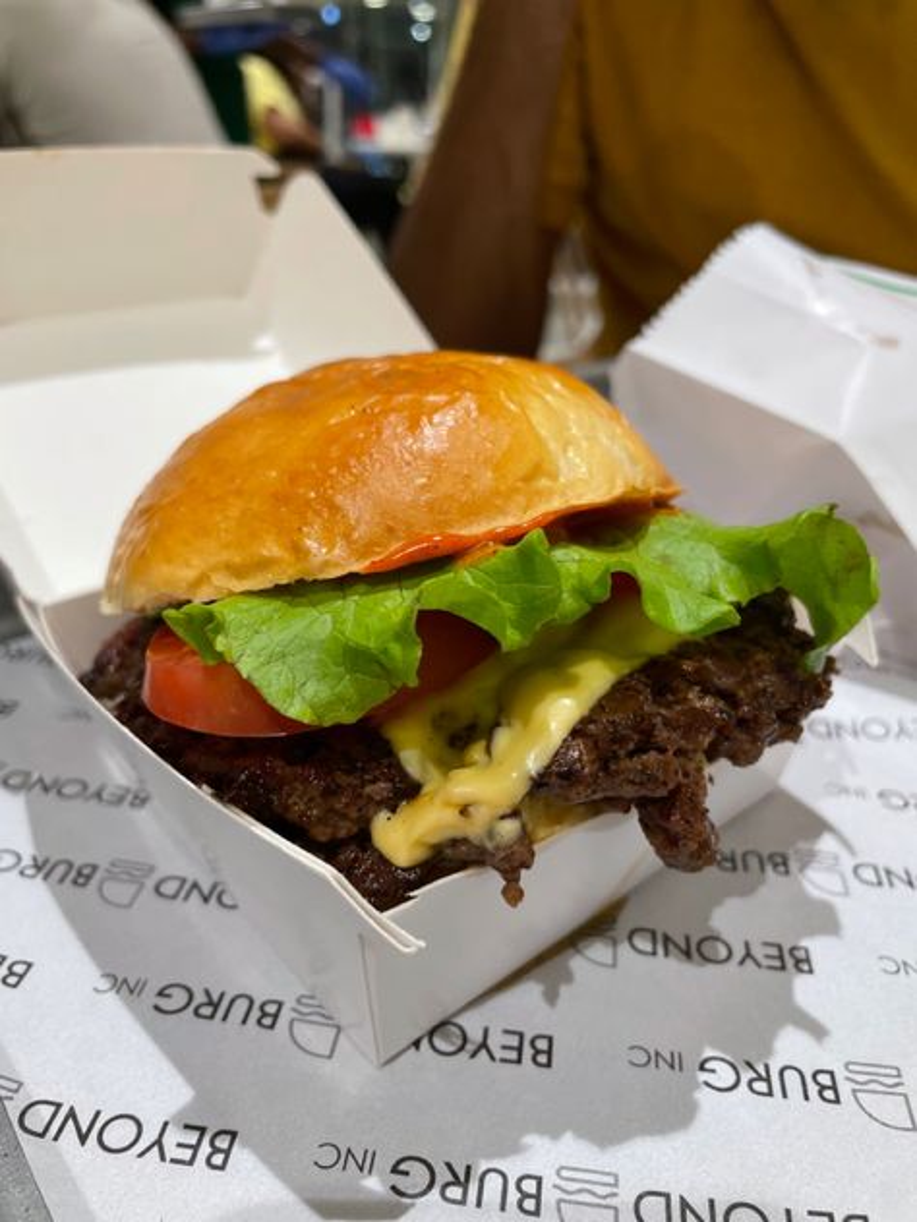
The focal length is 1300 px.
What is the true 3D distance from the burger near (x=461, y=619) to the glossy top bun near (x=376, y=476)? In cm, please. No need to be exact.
That's roughly 3 cm.

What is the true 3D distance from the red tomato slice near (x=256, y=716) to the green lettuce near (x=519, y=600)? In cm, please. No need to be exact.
That's roughly 5 cm.

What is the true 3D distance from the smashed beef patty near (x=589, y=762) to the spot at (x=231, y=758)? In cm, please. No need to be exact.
That's roughly 6 cm.

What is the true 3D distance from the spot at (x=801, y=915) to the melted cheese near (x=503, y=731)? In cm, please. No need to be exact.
That's roughly 7 cm.

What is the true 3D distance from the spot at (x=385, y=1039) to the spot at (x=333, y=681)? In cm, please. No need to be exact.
That's roughly 6 cm.

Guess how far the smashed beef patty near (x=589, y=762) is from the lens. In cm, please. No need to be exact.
Roughly 21 cm.

